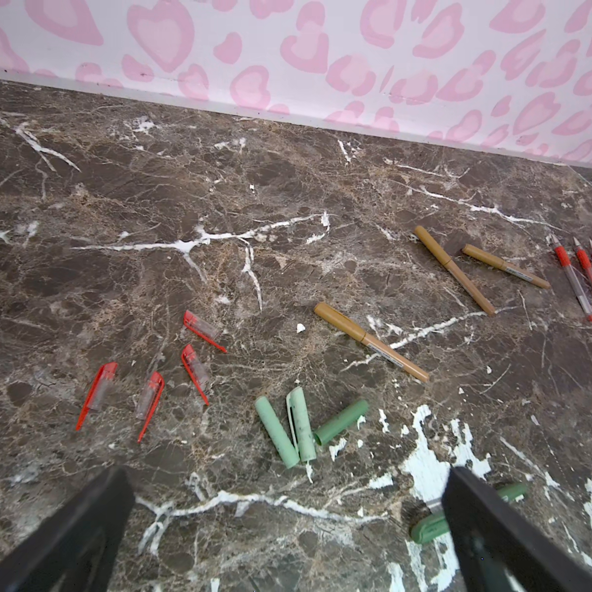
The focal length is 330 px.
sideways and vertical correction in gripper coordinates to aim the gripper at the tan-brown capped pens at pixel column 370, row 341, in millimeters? 95 mm right / 107 mm down
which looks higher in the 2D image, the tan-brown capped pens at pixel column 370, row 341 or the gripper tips the tan-brown capped pens at pixel column 370, row 341
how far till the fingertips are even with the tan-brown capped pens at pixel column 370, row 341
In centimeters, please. 22.7 cm
